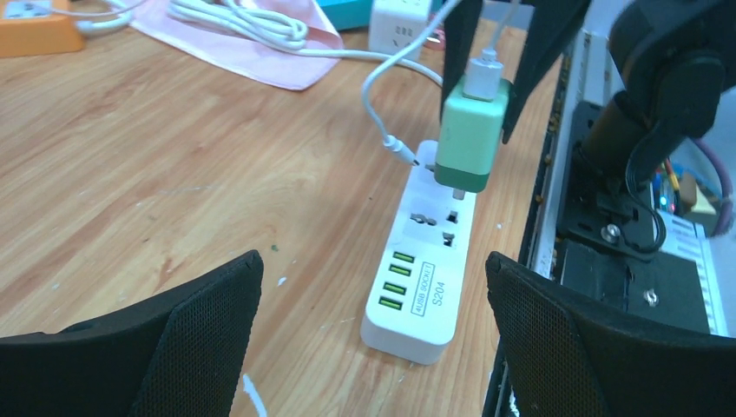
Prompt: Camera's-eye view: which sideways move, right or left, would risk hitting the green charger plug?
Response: Right.

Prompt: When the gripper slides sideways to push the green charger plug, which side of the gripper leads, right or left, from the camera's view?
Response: Right.

